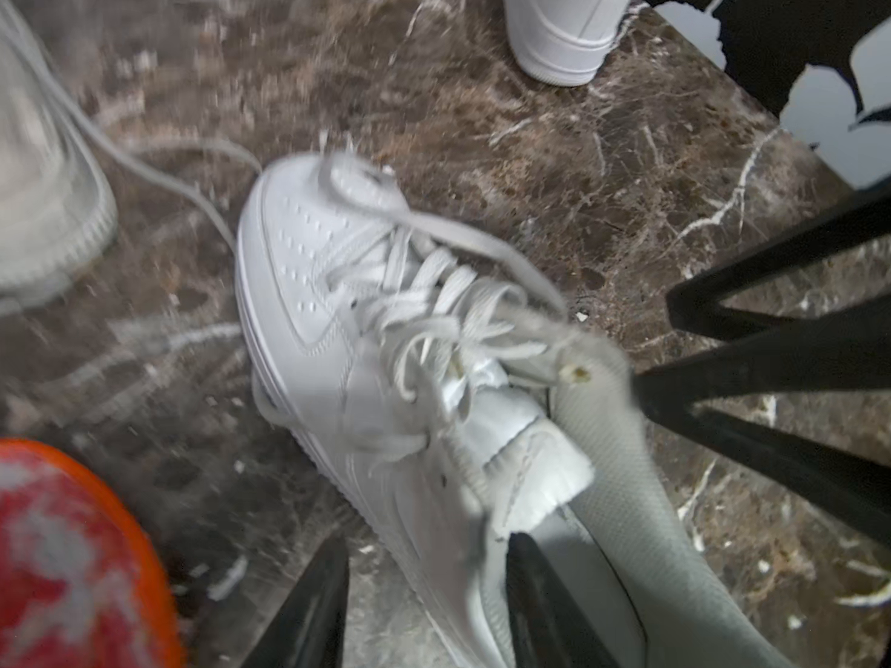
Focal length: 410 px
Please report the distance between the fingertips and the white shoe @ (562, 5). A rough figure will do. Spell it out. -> Thirty-five centimetres.
